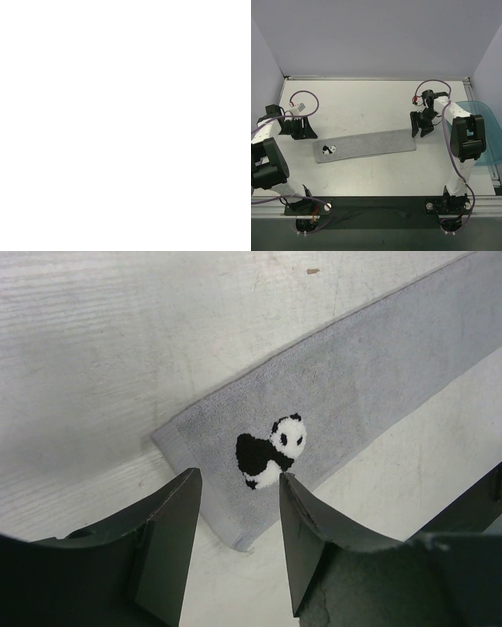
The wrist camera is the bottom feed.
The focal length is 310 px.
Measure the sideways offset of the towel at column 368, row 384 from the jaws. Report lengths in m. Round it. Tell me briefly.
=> Maybe 0.12 meters to the right.
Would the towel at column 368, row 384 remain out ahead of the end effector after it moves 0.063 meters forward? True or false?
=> true
